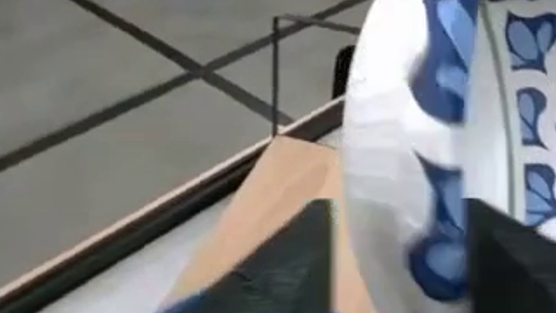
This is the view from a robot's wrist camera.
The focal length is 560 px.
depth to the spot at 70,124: 2.381 m.
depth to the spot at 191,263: 0.488 m.
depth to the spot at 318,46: 2.966 m.
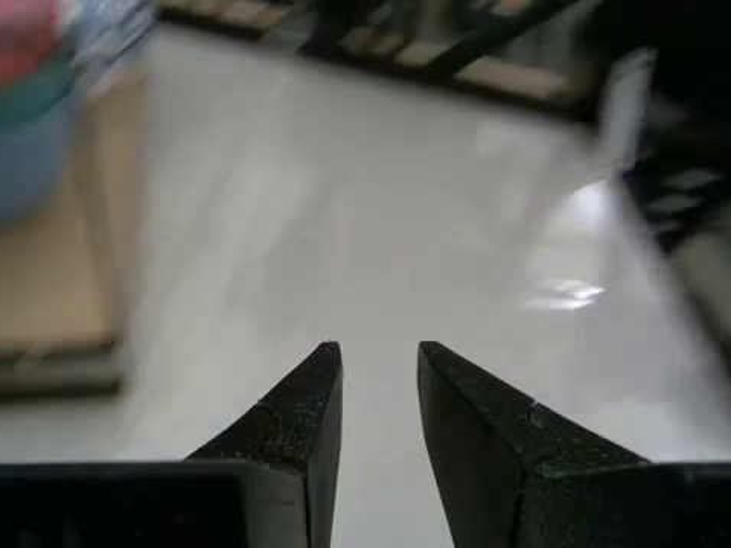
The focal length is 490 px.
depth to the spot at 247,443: 0.062 m.
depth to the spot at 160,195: 0.393 m.
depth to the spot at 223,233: 0.378 m.
